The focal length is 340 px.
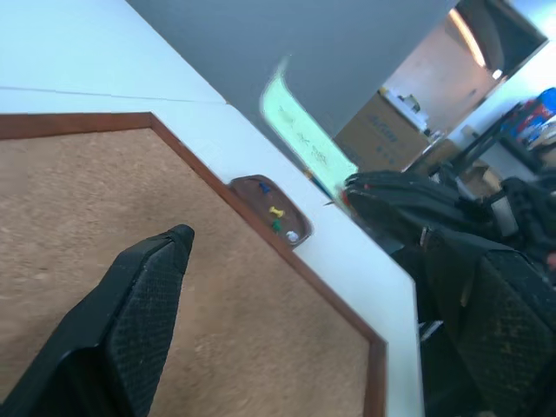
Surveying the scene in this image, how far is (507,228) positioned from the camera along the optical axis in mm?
158

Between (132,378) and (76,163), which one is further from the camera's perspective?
(76,163)

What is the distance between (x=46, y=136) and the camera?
19.9 cm

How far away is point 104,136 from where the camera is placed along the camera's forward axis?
9.36 inches

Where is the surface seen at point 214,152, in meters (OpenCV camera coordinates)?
(-0.070, -0.067, 0.372)

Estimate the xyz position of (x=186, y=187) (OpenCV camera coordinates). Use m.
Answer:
(-0.072, -0.020, 0.264)

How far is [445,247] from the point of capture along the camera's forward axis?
86mm

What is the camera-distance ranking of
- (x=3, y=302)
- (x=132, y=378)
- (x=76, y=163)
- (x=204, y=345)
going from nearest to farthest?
1. (x=132, y=378)
2. (x=3, y=302)
3. (x=204, y=345)
4. (x=76, y=163)

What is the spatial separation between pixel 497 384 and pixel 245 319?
0.509 feet

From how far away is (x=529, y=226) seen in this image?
6.13 inches

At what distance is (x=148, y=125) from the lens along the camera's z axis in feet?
0.947

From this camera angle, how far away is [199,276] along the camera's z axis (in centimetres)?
20.5

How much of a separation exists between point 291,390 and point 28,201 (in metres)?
0.169

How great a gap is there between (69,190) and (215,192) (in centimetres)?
12.4

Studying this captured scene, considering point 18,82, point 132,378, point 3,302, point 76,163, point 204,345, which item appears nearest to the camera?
point 132,378

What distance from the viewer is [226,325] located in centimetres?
19.2

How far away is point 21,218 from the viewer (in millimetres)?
153

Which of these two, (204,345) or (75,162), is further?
(75,162)

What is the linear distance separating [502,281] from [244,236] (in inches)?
8.56

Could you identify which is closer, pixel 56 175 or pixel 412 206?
pixel 412 206

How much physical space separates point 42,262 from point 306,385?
6.11 inches

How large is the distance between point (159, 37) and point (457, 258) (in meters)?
0.587

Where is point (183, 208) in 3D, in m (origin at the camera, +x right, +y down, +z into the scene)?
(-0.068, -0.003, 0.243)
